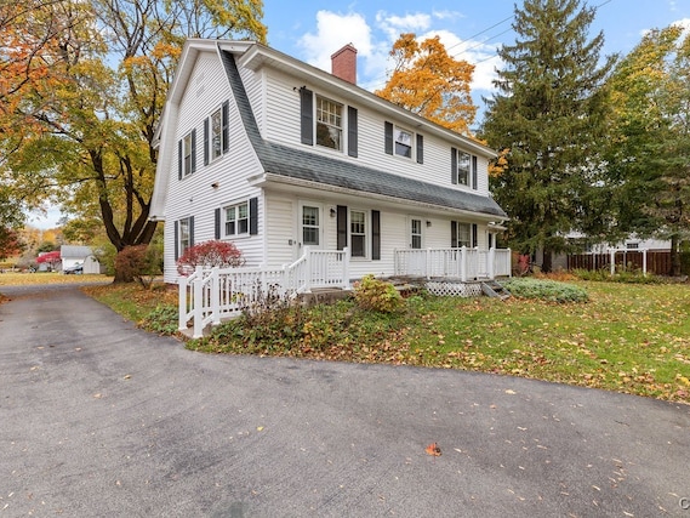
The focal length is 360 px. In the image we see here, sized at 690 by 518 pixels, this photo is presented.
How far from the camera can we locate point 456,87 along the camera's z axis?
20.5 metres

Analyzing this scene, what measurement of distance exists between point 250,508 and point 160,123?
1637cm

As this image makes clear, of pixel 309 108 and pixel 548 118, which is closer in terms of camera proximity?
pixel 309 108

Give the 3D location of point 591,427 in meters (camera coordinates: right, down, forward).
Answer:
(2.40, 1.64, 3.52)

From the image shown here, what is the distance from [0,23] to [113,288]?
10.2 metres

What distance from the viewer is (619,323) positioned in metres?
7.54

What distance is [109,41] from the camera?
16.1 m

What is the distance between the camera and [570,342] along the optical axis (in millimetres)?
6210

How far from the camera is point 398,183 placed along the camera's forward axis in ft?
40.4

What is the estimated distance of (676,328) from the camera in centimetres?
708

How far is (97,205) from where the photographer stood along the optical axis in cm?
2171

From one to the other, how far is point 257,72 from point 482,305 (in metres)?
8.67

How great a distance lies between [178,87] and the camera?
13.2 meters

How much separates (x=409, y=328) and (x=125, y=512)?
5593mm

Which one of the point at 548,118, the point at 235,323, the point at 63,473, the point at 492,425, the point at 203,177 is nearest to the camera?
the point at 63,473

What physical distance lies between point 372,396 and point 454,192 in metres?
12.6

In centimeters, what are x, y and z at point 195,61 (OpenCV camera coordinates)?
(-513, -679, 1214)

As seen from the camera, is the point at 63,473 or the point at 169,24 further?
the point at 169,24

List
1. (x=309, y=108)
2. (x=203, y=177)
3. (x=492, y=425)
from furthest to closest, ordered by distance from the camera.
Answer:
(x=203, y=177) > (x=309, y=108) > (x=492, y=425)

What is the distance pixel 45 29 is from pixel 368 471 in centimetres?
1460

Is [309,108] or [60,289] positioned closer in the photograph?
[309,108]

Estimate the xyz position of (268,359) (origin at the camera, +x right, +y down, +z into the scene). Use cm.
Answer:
(-123, 162, 570)

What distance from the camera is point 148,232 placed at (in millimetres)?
18134
